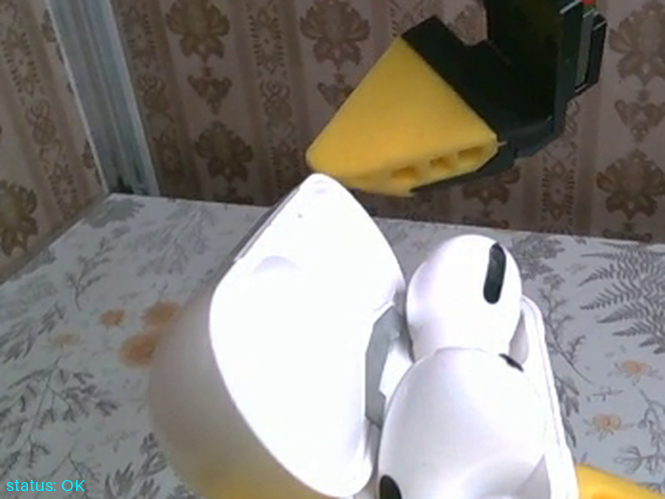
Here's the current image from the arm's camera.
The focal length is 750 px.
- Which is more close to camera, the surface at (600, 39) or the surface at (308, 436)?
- The surface at (308, 436)
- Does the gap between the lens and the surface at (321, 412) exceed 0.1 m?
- No
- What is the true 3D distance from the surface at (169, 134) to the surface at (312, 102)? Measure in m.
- Approx. 0.179 m
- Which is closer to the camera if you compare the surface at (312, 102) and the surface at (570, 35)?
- The surface at (570, 35)
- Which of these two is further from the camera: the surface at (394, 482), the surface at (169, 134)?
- The surface at (169, 134)
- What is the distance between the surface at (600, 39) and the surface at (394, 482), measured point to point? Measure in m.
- Approx. 0.200 m
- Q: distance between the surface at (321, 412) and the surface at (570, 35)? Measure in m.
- Approx. 0.180 m
